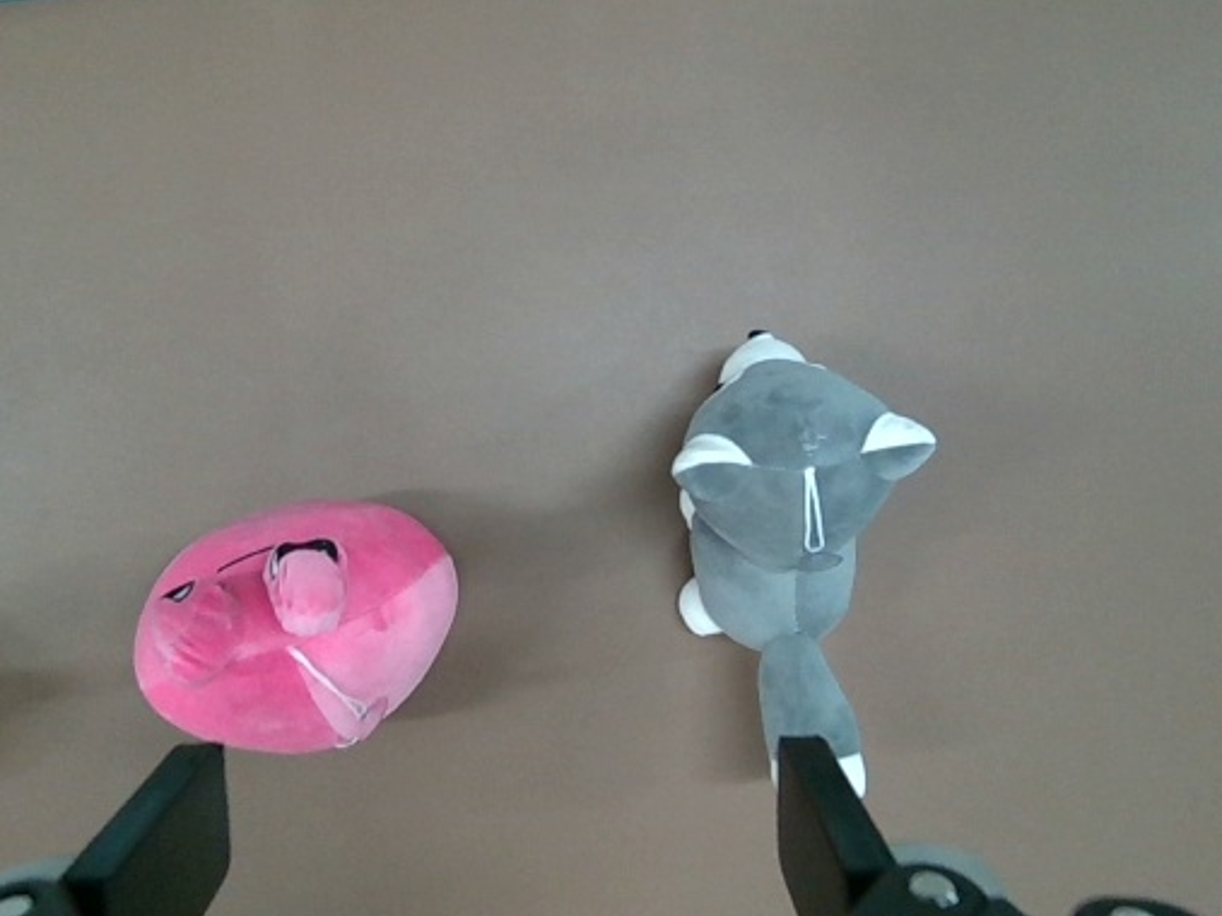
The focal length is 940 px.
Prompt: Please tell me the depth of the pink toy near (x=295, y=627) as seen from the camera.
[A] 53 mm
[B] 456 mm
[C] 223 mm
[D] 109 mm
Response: B

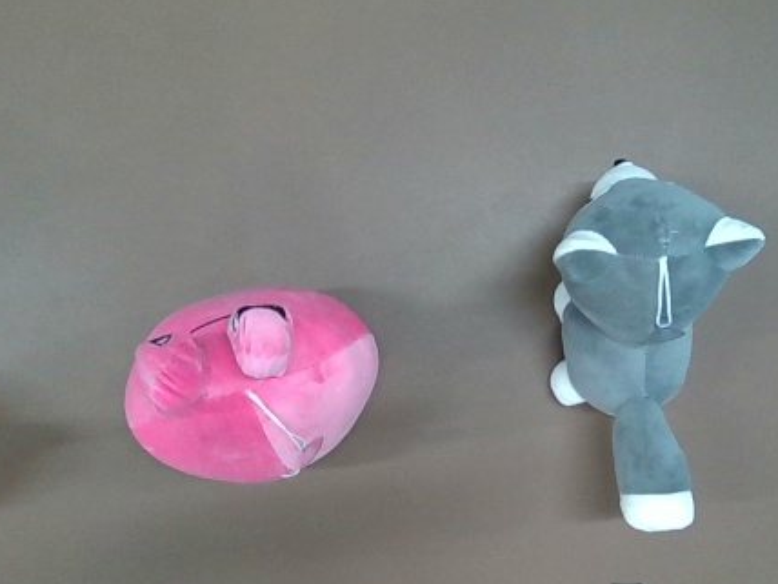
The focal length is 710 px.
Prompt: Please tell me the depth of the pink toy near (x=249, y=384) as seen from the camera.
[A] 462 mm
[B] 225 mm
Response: A

